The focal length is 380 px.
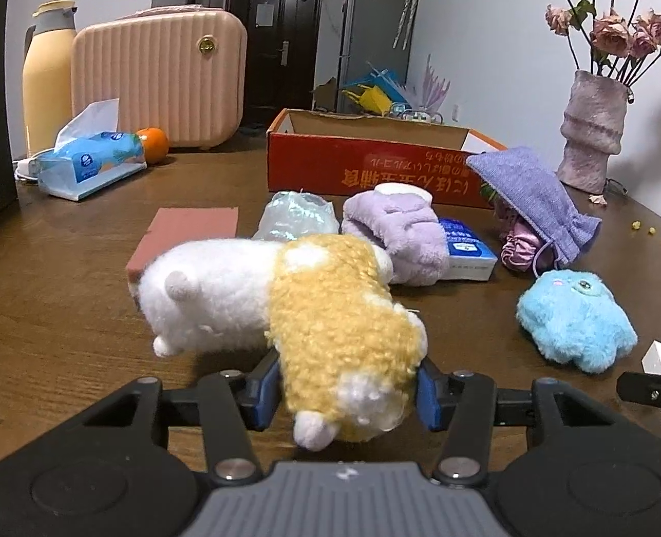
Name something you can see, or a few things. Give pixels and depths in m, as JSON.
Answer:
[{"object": "pink ribbed case", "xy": [158, 76], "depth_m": 0.517}, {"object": "yellow flask", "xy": [44, 79], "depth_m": 0.490}, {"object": "red cardboard box", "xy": [365, 166], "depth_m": 0.431}, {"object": "yellow-and-white plush", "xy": [341, 325], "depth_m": 0.126}]

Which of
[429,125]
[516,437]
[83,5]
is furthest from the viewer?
[83,5]

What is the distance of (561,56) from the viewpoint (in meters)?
0.95

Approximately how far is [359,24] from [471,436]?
325.8 centimetres

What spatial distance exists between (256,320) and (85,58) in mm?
627

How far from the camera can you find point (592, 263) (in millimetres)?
357

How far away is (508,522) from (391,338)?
81 millimetres

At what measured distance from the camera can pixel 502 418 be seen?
0.09 m

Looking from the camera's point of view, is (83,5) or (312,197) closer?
(312,197)

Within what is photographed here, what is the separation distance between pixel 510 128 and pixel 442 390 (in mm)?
1531

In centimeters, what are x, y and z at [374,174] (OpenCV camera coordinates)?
(5.0, -10.9, 43.6)

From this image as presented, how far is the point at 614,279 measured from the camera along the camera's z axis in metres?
0.33

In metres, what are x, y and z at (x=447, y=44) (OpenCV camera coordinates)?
(0.696, -1.358, 1.971)

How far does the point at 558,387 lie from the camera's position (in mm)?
86

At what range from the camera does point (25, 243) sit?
300mm

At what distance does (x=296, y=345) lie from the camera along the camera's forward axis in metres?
0.13

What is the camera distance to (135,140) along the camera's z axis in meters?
0.46

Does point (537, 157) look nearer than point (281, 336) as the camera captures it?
No
